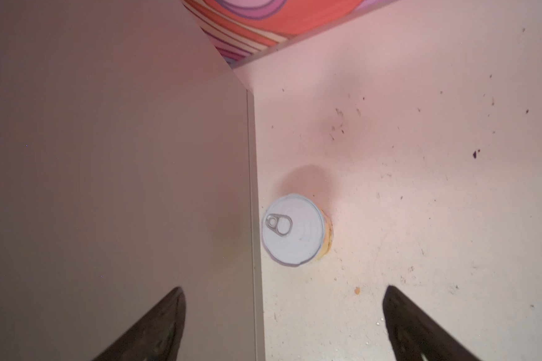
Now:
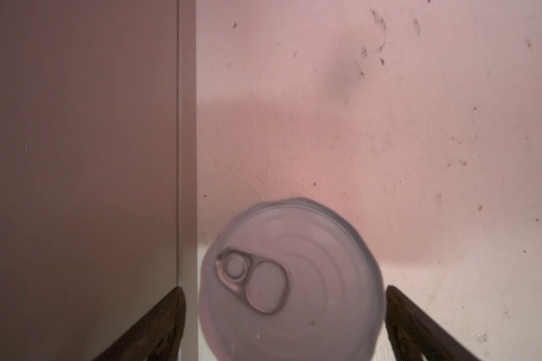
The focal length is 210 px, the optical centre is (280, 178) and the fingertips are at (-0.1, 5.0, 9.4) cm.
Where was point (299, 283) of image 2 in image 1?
[295, 223]
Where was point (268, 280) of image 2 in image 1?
[284, 223]
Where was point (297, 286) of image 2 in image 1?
[294, 224]
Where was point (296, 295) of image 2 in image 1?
[294, 228]
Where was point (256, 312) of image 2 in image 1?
[280, 234]
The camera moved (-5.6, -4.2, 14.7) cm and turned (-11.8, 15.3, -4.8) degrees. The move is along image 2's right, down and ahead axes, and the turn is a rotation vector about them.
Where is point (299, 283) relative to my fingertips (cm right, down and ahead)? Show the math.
Match in image 1: (295, 223)
Lens distortion: small
Without the rotation = (295, 223) rotated by (11.8, -15.3, 4.8) degrees = (237, 178)
Shift in y = 178 - 283 = -105 px
Pixels from centre = 178 - 178 = 0 px
Depth = (focal length × move down - pixels from centre × move ahead) / shift = (210 × (-4.2) - 0 × 14.7) / (-105) = (-882 - 0) / (-105) = -882 / (-105) = 8.4 cm
Right of the camera ≈ 0.8 cm
Down from the camera ≈ 3.9 cm
Offset = (right, down, depth) - fingertips = (0.8, 3.9, 8.4) - (-0.1, 5.0, 9.4) = (0.9, -1.1, -1.0) cm
Between the fingers? maybe
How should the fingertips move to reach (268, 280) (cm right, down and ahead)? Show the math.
Match in image 1: (284, 223)
Lens distortion: small
Without the rotation = (284, 223) rotated by (11.8, -15.3, 4.8) degrees = (225, 177)
Shift in y = 177 - 280 = -103 px
Pixels from centre = 177 - 178 = -1 px
Depth = (focal length × move down - pixels from centre × move ahead) / shift = (210 × (-4.2) - (-1) × 14.7) / (-103) = (-882 - (-14.7)) / (-103) = -867.3 / (-103) = 8.4 cm
Right of the camera ≈ -0.5 cm
Down from the camera ≈ 3.8 cm
Offset = (right, down, depth) - fingertips = (-0.5, 3.8, 8.4) - (-0.1, 5.0, 9.4) = (-0.4, -1.2, -1.0) cm
Between the fingers? maybe
